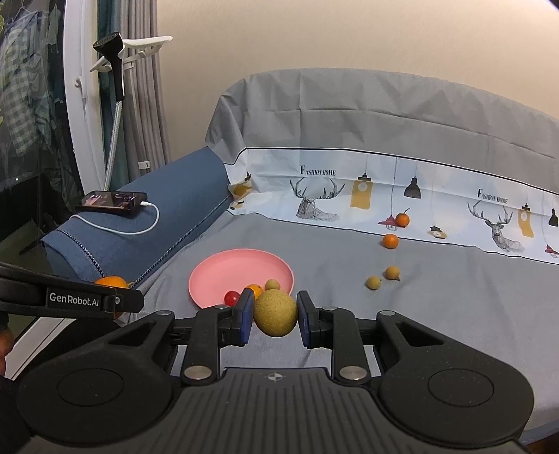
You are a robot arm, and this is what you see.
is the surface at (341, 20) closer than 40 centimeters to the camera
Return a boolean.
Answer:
false
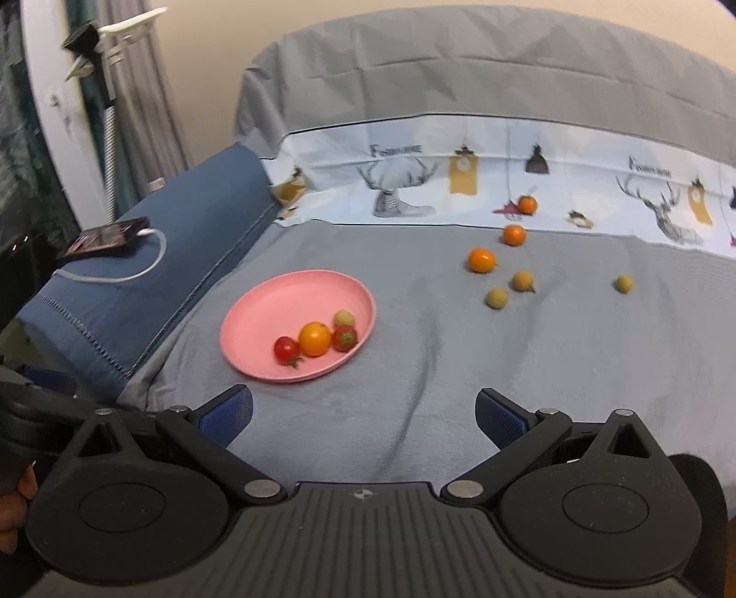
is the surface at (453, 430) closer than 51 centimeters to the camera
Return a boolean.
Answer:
true
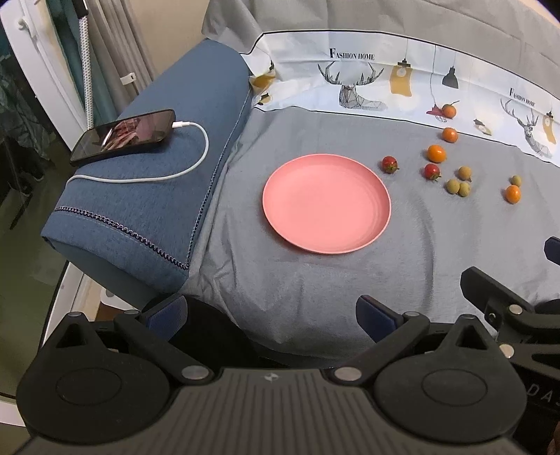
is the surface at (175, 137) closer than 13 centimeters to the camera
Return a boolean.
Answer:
false
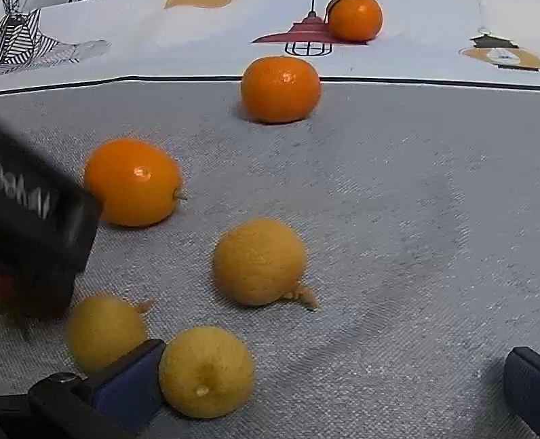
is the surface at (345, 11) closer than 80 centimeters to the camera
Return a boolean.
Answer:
true
